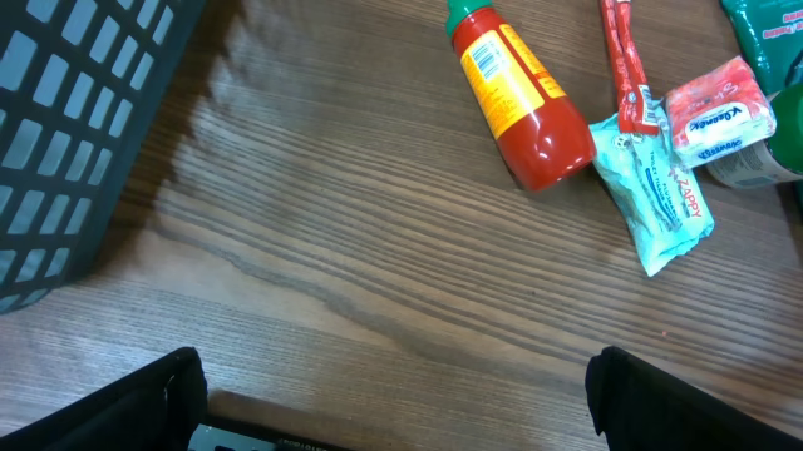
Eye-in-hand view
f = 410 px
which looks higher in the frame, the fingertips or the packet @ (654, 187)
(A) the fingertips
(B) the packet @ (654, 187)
B
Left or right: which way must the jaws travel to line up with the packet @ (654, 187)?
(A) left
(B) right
B
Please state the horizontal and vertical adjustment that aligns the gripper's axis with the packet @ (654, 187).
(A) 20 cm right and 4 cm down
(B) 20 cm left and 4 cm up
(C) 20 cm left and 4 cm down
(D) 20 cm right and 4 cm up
A
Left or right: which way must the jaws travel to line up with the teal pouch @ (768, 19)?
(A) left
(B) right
B
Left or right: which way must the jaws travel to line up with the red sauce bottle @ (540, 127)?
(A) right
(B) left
A
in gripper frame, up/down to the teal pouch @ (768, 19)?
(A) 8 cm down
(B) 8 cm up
B
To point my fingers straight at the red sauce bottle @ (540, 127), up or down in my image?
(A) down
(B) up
B
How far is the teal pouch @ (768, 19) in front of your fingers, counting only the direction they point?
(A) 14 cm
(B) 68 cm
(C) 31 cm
C
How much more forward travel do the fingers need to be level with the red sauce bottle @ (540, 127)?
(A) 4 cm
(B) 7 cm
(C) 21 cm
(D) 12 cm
C
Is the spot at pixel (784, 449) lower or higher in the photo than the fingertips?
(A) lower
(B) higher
A
